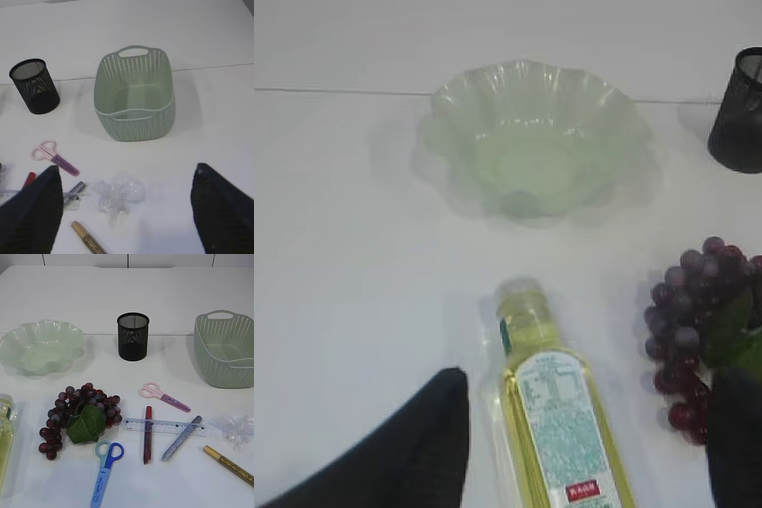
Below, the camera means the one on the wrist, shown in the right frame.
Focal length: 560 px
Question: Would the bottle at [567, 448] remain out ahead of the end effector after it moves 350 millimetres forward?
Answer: No.

